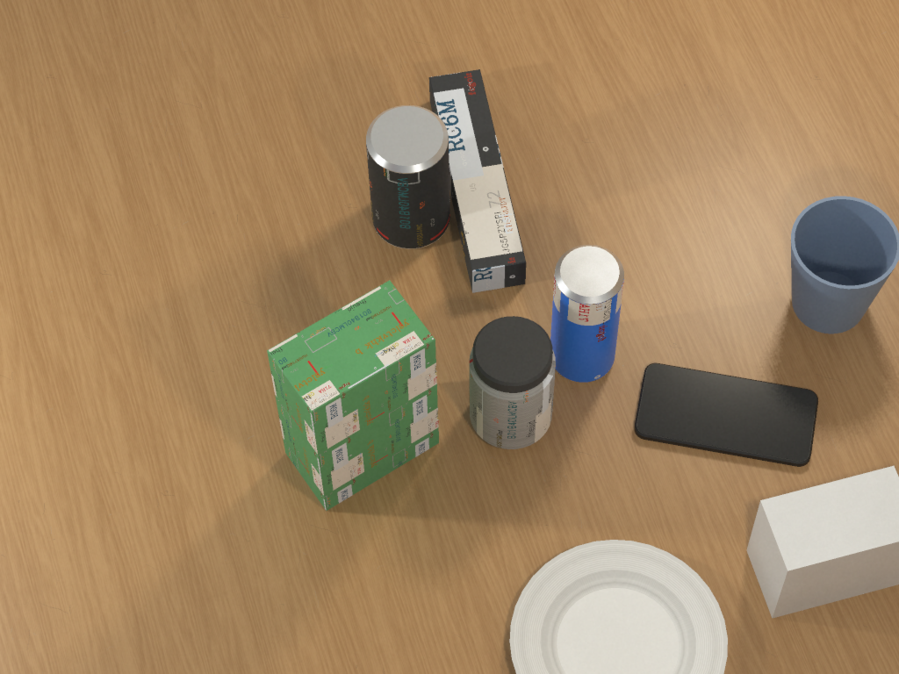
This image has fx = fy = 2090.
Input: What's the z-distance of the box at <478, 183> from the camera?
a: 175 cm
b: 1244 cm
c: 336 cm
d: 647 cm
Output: a
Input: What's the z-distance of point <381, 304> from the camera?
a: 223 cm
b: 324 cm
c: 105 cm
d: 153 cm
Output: d
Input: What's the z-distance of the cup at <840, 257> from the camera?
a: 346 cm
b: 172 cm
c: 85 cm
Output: b
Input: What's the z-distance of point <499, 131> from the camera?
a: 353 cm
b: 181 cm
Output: b
